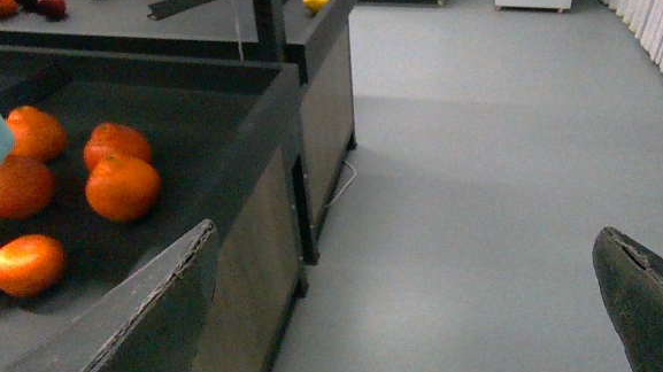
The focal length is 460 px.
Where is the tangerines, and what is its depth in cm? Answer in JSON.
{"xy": [121, 184], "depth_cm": 65.3}
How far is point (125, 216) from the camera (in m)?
0.66
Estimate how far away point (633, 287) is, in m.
0.09
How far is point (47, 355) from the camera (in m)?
0.06
